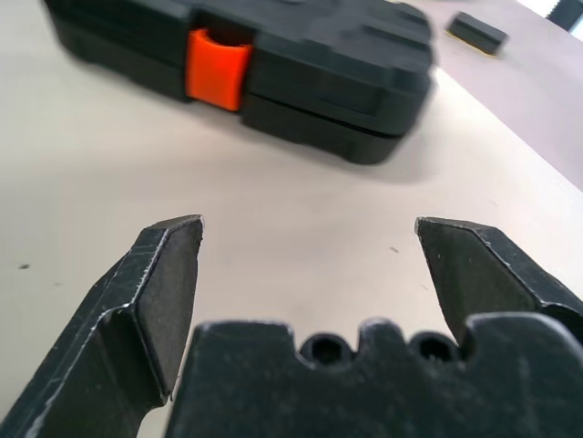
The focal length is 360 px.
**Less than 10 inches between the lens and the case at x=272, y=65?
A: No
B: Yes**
B

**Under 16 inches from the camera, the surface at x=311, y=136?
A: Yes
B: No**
A

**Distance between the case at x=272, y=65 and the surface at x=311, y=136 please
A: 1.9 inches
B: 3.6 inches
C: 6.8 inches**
A

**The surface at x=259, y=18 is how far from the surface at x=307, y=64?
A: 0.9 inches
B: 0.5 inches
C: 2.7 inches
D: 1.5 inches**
D

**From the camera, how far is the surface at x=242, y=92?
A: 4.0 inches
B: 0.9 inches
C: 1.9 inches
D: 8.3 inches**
D

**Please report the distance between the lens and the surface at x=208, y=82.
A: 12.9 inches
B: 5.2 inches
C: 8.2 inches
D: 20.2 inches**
C

